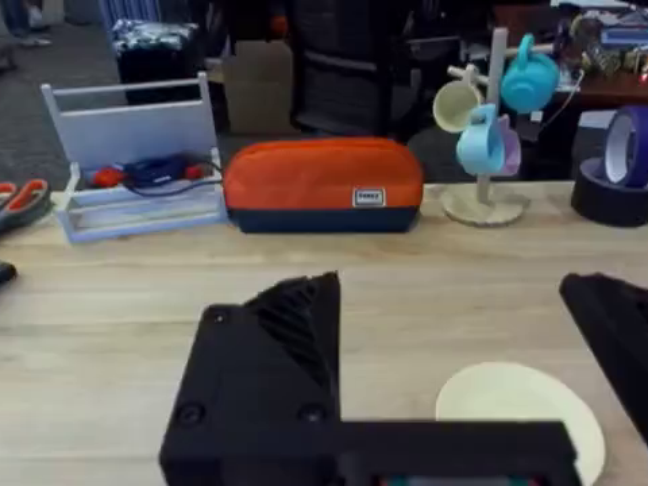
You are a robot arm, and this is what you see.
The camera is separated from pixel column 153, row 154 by 26 inches.
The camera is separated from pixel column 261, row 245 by 22 inches.
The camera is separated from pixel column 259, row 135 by 124 inches.
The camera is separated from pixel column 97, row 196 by 23 inches.
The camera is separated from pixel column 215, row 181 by 24 inches.
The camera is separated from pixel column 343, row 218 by 22 inches.
